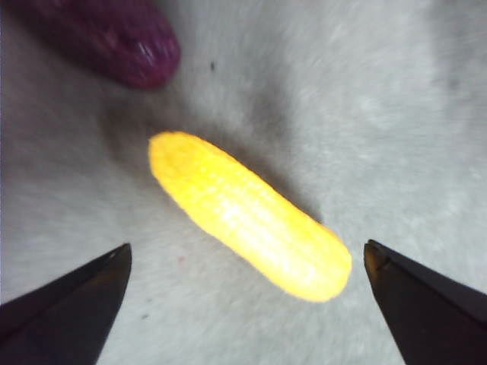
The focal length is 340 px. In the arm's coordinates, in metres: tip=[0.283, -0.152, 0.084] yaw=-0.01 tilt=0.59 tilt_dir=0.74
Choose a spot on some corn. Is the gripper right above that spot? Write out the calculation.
Corn: at (247, 217)
Spot straight below the gripper: (193, 234)
Gap right in the image ≈ 0.014 m
Gap up in the image ≈ 0.012 m
Image right, in the arm's axes = (cos(yaw), sin(yaw)) = (cos(-0.01), sin(-0.01)) = (1.000, -0.010)
Image up, in the arm's axes = (-sin(yaw), cos(yaw)) = (0.010, 1.000)
Move = gap right × image right + gap up × image up = 0.014 × (1.000, -0.010) + 0.012 × (0.010, 1.000) = (0.014, 0.012) m
Target = tip + move = (0.283, -0.152) + (0.014, 0.012) = (0.297, -0.140) m
Distance to move = √(0.014² + 0.012²) = 0.018 m
Lined up (within 0.02 m)? 0.018 < 0.02, so yes
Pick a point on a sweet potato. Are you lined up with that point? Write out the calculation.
Sweet potato: at (115, 39)
Spot straight below the gripper: (193, 234)
Gap right in the image ≈ -0.046 m
Gap up in the image ≈ 0.088 m
Image right, in the arm's axes = (cos(yaw), sin(yaw)) = (cos(-0.01), sin(-0.01)) = (1.000, -0.010)
Image up, in the arm's axes = (-sin(yaw), cos(yaw)) = (0.010, 1.000)
Move = gap right × image right + gap up × image up = -0.046 × (1.000, -0.010) + 0.088 × (0.010, 1.000) = (-0.045, 0.088) m
Target = tip + move = (0.283, -0.152) + (-0.045, 0.088) = (0.238, -0.064) m
Distance to move = √((-0.045)² + 0.088²) = 0.099 m
Lined up (within 0.02 m)? 0.099 ≥ 0.02, so no
